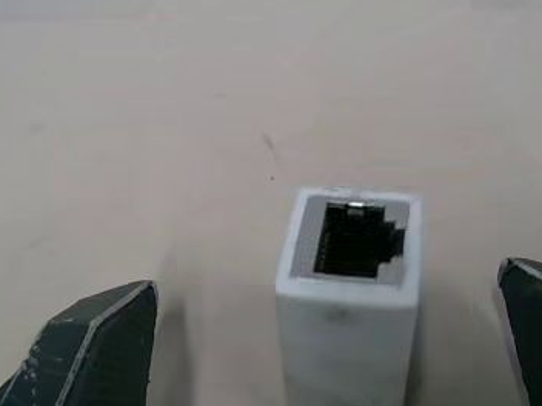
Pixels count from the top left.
Which one is farther, camera-wise: the surface at 308,399 or the surface at 156,342? Reply in plain English.
The surface at 156,342 is deeper.

I want the one farther from the camera, the surface at 33,360 or the surface at 470,399. Reply in plain English.
The surface at 470,399 is further away.

Judging from the image, how far is the surface at 499,329 from the surface at 10,303? Give it in inches. Round it. Reply in plain English.
Around 4 inches.

Looking at this photo, is the surface at 10,303 farther from the camera than the surface at 541,308?
Yep.

I'd like the distance from the camera to the surface at 499,329. Give it in inches. Round it. Reply in plain English.
Somewhere near 4 inches.

What is the true 3D distance from the surface at 541,308 to the surface at 33,360? Give it in inches. Round it. Reply in plain English.
I'd say 3 inches.

